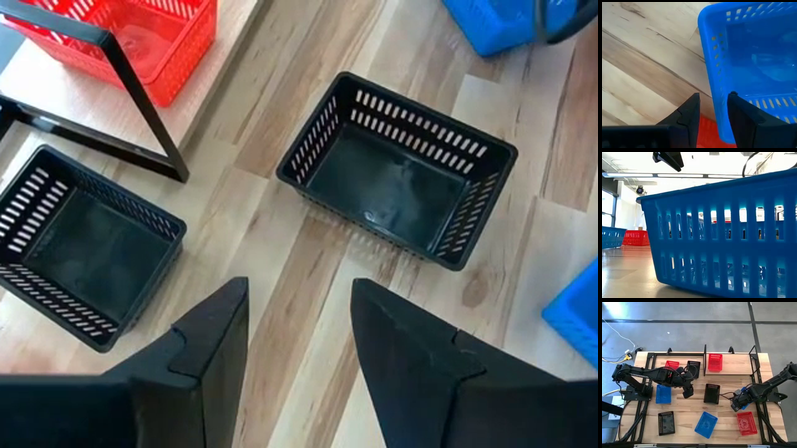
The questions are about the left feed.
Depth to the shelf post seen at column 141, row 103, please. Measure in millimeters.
262 mm, roughly.
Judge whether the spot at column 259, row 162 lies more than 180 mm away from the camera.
Yes
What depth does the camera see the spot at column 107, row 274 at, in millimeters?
Looks like 352 mm.
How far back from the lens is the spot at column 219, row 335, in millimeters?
Looks like 70 mm.
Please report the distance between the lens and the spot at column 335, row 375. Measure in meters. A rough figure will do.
0.33 m, roughly.
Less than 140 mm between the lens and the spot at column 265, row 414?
No
